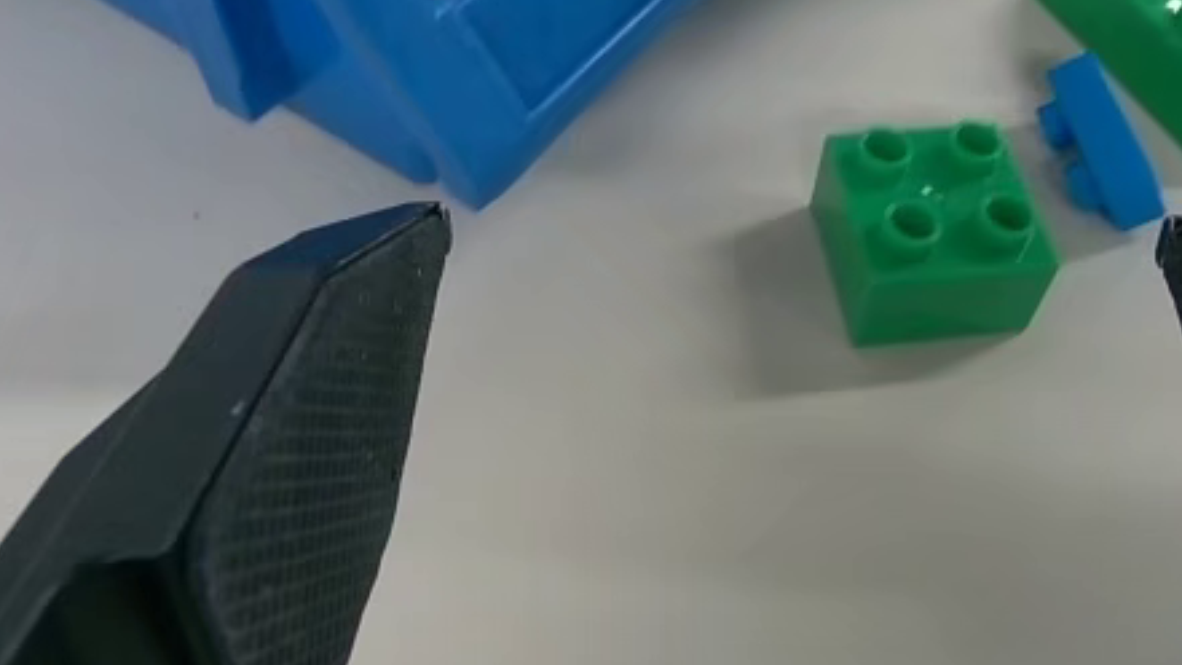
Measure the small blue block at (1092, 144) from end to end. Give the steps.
True span ≈ 3.4 cm
Edge pixels: (1054, 68), (1133, 226)
Span in pixels = sqrt((1133 - 1054)^2 + (226 - 68)^2) = 177 px
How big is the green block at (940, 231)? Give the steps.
True span ≈ 3.7 cm
Edge pixels: (824, 242), (1040, 222)
Span in pixels = sqrt((1040 - 824)^2 + (242 - 222)^2) = 217 px
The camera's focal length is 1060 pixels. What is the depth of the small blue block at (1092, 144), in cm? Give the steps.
Depth = focal length * true span / span in pixels = 1060 * 3.4 / 177 = 20.4 cm
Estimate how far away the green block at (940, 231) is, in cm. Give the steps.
Depth = focal length * true span / span in pixels = 1060 * 3.7 / 217 = 18.1 cm
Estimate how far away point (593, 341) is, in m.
0.180
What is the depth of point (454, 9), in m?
0.160
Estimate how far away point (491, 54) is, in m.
0.164
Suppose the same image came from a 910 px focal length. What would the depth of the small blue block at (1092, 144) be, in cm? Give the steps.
Depth = focal length * true span / span in pixels = 910 * 3.4 / 177 = 17.5 cm
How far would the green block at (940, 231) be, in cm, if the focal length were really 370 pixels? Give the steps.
Depth = focal length * true span / span in pixels = 370 * 3.7 / 217 = 6.3 cm
